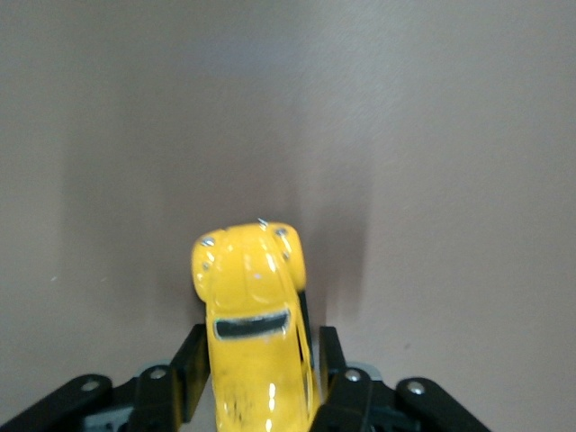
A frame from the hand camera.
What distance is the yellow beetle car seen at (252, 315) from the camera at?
13.1 cm.
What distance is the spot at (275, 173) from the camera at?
16.1 cm.
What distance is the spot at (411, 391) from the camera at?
10.5 cm.
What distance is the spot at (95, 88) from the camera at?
15.7 cm.
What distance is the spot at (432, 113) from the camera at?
16.2 cm.
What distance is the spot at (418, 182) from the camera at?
16.3 cm.
